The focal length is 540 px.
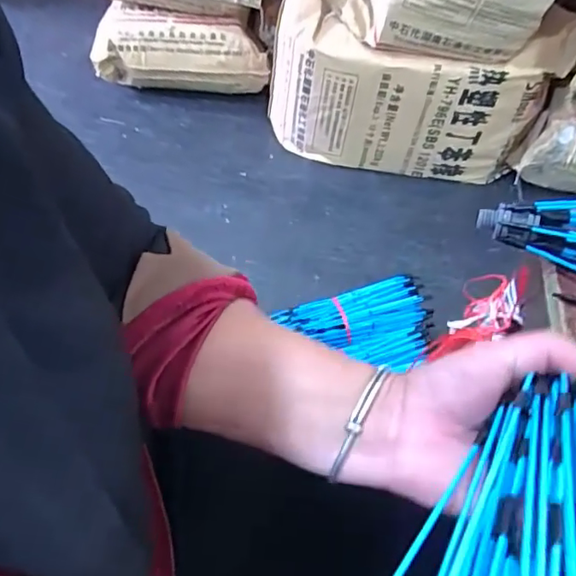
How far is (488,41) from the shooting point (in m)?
1.263

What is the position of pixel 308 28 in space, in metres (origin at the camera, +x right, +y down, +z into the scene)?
(0.050, -0.641, 1.369)

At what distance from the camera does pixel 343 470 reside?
252 millimetres

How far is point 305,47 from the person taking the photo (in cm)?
136.6

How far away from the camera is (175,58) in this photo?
1630mm

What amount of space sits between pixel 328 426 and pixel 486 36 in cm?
125.7

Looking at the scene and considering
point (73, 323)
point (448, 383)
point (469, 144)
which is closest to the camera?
point (73, 323)

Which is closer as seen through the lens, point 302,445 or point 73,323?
point 73,323

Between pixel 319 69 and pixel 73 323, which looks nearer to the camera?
pixel 73 323

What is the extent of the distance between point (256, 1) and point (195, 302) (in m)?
1.466

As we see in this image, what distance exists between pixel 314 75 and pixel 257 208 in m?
0.388

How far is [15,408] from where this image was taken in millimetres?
151

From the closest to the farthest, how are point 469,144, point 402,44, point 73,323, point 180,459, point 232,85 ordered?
point 73,323 → point 180,459 → point 402,44 → point 469,144 → point 232,85

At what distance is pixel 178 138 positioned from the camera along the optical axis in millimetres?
1664

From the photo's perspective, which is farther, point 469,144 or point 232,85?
point 232,85

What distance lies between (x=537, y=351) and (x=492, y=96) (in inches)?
51.01

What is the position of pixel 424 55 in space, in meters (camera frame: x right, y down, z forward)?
(0.322, -0.545, 1.297)

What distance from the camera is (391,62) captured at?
4.333ft

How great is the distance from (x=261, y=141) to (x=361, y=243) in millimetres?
453

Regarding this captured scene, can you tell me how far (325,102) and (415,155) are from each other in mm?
293

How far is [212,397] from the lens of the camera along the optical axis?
0.870 ft

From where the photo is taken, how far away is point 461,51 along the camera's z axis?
129.1 centimetres

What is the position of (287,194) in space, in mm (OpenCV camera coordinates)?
(-1, -267, 1576)
